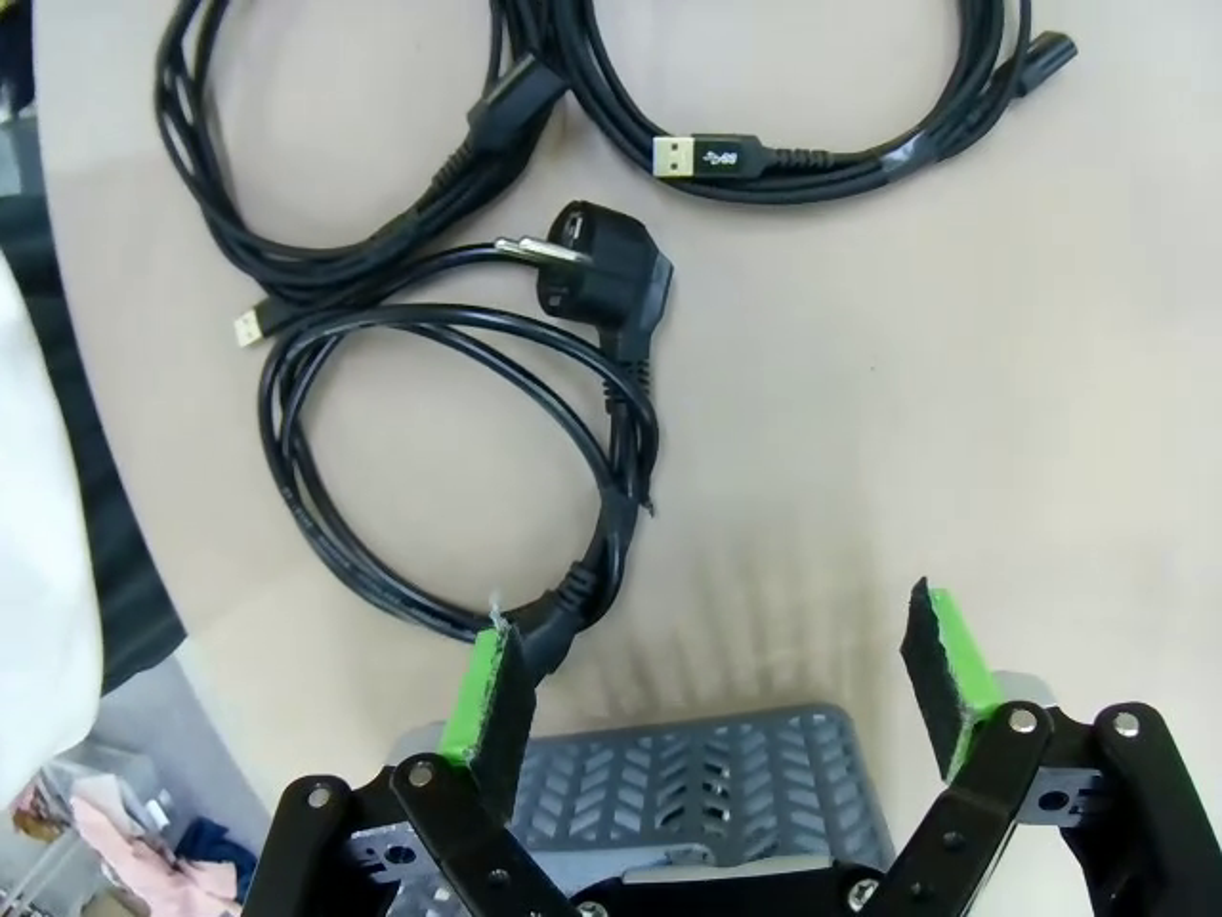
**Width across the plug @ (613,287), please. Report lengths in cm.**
3.9

